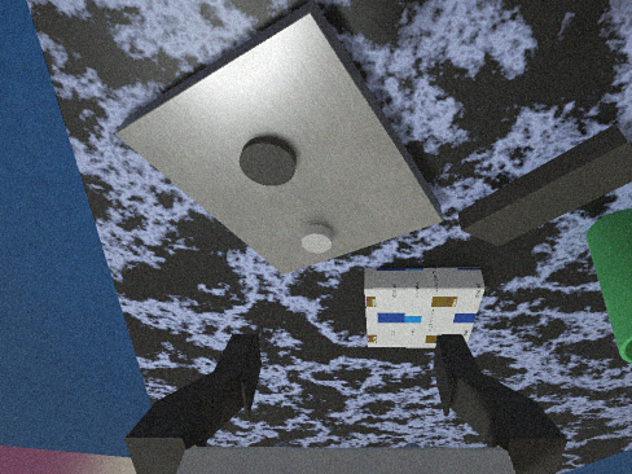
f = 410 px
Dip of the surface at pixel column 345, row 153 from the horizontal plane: 0°
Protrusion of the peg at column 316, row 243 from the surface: 0.9cm
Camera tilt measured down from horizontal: 39°
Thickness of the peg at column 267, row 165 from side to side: 3.5cm
